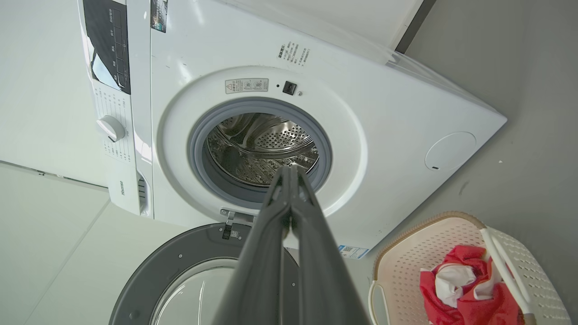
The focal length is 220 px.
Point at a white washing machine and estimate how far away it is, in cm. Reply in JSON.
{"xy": [233, 98], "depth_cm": 44.0}
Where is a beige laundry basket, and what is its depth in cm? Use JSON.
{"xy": [418, 249], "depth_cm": 52.1}
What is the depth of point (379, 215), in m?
0.65
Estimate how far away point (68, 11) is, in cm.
78.5
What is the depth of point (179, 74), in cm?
39.2
